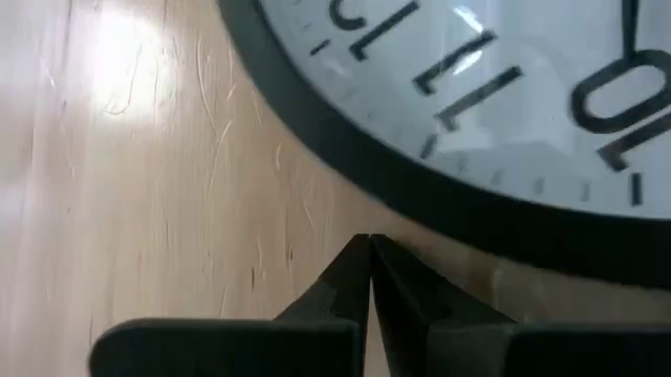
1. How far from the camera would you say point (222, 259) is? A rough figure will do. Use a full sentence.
From the viewpoint of this photo, point (222, 259) is 12 cm away.
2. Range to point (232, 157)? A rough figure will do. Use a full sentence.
Point (232, 157) appears at a camera distance of 12 cm.
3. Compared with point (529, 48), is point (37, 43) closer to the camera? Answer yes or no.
no
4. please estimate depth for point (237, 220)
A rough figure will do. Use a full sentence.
In camera coordinates, point (237, 220) has a depth of 12 cm.
